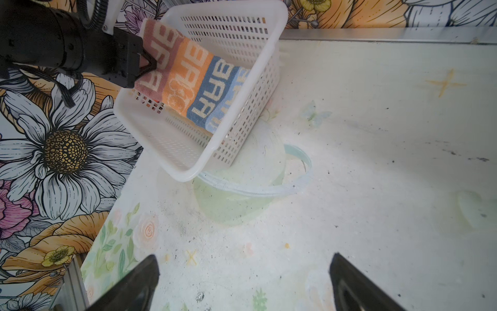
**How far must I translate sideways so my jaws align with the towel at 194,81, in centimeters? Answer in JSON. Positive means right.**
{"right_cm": -9.3}

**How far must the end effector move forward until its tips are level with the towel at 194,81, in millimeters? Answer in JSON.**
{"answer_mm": 314}

